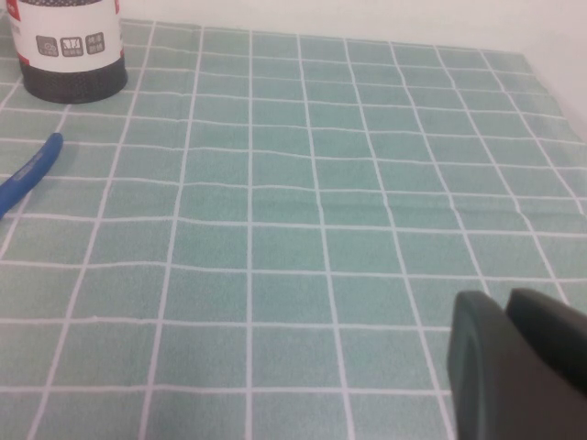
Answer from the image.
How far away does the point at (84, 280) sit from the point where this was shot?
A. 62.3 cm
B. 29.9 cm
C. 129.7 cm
B

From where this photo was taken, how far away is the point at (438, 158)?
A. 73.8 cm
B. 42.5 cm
B

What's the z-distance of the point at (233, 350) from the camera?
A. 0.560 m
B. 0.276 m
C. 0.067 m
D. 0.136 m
B

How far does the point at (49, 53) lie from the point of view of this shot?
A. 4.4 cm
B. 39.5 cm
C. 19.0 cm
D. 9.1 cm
B

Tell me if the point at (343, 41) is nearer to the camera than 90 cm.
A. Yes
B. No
A

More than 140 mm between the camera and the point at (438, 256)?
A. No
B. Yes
B

